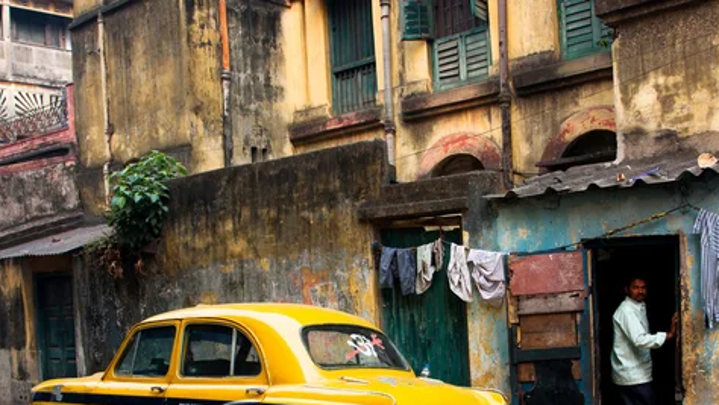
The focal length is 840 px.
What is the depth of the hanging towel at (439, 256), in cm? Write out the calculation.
Edges: (439, 237), (439, 271)
Actual size ≈ 37.8 cm
Size in pixels = 271 - 237 = 34 px
Distance from the camera = focal length * actual size / size in pixels = 840 * 37.8 / 34 = 933.9 cm
